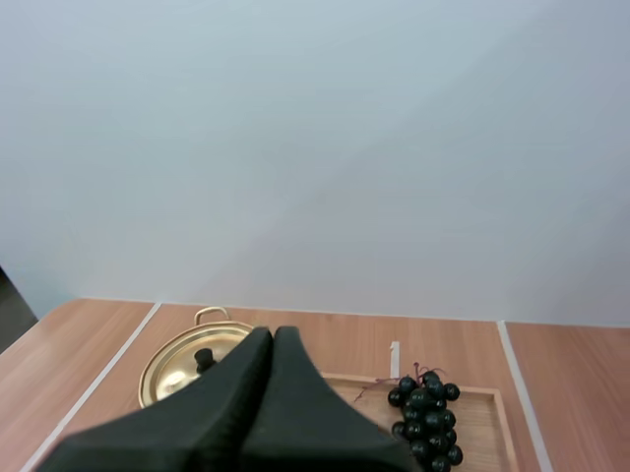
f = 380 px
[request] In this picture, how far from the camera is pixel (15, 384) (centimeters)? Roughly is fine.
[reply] 59 centimeters
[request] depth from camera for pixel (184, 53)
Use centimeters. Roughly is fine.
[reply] 47 centimeters
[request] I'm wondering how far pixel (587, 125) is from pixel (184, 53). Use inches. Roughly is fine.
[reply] 19 inches
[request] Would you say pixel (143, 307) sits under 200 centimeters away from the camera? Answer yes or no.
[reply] yes
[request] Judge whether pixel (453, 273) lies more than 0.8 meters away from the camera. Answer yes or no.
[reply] no
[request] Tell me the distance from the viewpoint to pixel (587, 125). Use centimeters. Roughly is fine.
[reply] 43 centimeters
